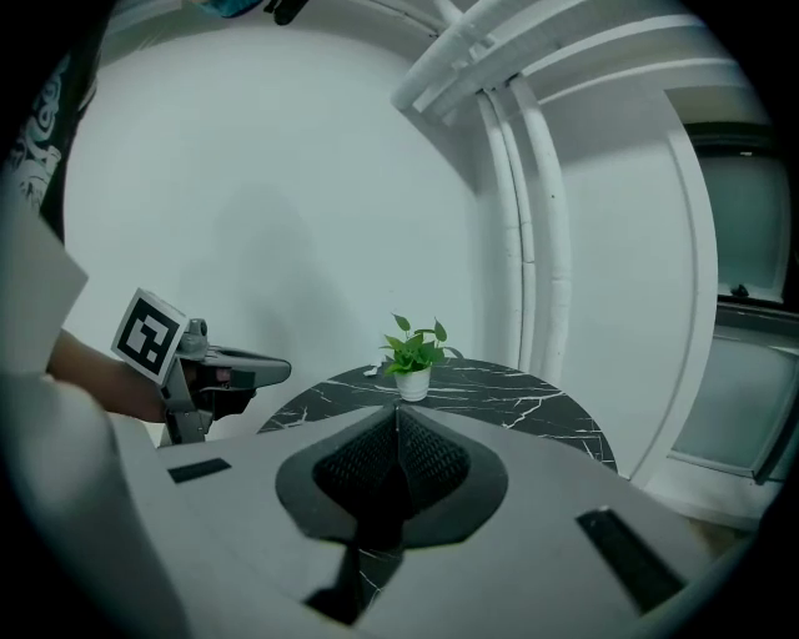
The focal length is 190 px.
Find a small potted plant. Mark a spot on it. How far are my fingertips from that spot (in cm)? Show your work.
Where the fingertips would meet: at (387, 405), depth ≈ 10.7 cm
Small potted plant: at (415, 356), depth ≈ 46.6 cm
Forward = object depth - fingertip depth = 46.6 - 10.7 = 35.9 cm
Right of the fingertips ≈ 4.7 cm
Down from the fingertips ≈ 4.7 cm
Straight-line distance = √(forward² + right² + down²) = √(35.9² + 4.7² + 4.7²) = 36.5 cm
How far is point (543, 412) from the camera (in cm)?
35.4
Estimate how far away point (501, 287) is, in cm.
93.4
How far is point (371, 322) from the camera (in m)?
0.74
